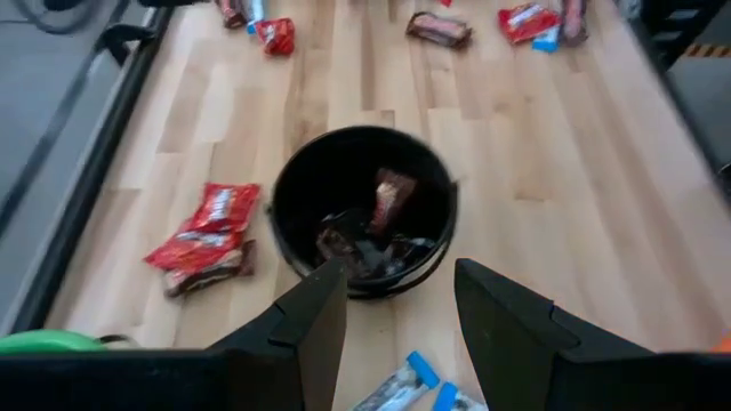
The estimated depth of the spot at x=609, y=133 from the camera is 46.2 cm.
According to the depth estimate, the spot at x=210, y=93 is 51.9 cm from the camera.
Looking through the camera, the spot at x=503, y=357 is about 7.6 cm away.
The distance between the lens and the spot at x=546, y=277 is 37.5 cm.
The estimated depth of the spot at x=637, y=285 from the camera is 36.8 cm.
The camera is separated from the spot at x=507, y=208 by 41.6 cm.
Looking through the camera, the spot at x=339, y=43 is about 56.1 cm away.
